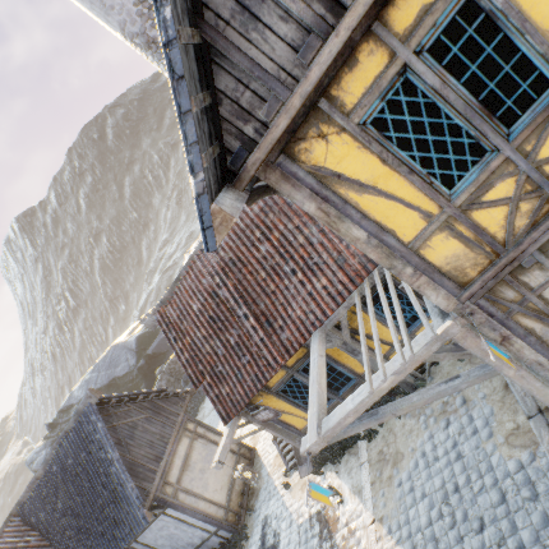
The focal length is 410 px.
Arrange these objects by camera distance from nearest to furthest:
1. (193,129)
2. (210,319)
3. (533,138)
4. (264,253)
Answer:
(193,129)
(533,138)
(264,253)
(210,319)

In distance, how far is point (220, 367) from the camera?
1041 centimetres

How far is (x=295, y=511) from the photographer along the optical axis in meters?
10.9

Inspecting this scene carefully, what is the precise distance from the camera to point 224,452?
968 centimetres

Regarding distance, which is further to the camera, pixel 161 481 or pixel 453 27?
pixel 161 481

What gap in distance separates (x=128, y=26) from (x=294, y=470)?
11779 mm

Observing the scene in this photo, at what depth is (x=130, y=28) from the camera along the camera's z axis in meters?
8.20

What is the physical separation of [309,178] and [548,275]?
309 cm

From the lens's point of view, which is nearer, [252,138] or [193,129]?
[193,129]

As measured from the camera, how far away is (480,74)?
3.67 meters

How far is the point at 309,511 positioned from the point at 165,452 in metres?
5.30

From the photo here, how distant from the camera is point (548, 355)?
512cm

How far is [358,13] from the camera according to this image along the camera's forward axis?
130 inches

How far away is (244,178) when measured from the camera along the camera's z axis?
4093mm

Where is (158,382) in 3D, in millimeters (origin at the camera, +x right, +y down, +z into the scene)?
(-7265, 6915, 26952)

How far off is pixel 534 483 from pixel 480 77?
18.9 ft

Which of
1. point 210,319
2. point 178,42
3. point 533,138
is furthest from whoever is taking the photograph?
point 210,319

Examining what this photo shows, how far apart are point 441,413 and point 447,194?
5.68 m

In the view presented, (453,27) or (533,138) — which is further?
(533,138)

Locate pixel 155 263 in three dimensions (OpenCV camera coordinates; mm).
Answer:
(-20299, -1880, 73069)

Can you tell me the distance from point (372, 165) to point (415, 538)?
6735 millimetres

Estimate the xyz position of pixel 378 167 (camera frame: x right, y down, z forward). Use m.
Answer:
(1.10, -1.11, 4.19)

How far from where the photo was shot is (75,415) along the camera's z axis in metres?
13.0
